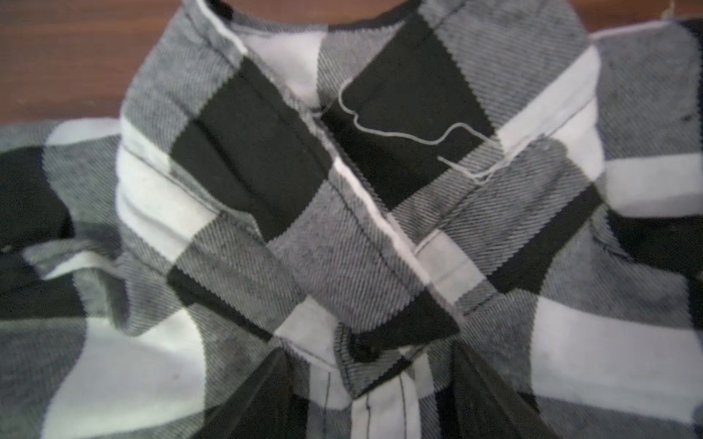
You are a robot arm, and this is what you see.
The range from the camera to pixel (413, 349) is 3.7 in.
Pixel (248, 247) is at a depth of 3.6 in.
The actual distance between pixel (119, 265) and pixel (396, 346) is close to 4.4 in.
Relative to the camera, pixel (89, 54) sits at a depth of 5.7 in.
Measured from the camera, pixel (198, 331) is 3.7 in away.
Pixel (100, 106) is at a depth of 5.5 in.
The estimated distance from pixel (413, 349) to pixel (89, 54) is 9.1 in.
